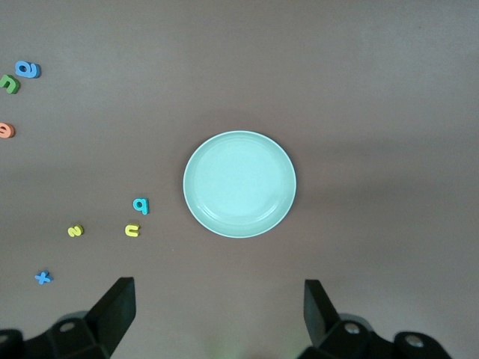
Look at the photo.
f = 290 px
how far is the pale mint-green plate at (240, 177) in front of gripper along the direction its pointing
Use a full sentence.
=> Moving straight along its axis, the tool tip reaches the level of the pale mint-green plate at (240, 177) after 0.367m.
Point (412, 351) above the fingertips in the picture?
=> No.
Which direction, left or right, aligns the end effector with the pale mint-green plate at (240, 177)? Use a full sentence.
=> Aligning the TCP with the pale mint-green plate at (240, 177) requires a shift to the right.
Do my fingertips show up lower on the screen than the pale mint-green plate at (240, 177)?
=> Yes.
